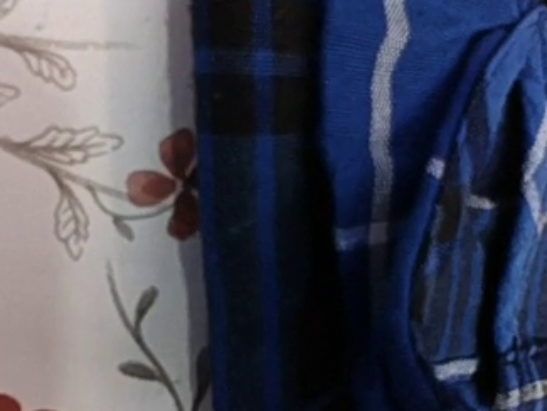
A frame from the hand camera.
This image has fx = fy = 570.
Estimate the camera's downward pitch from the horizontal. About 58°.
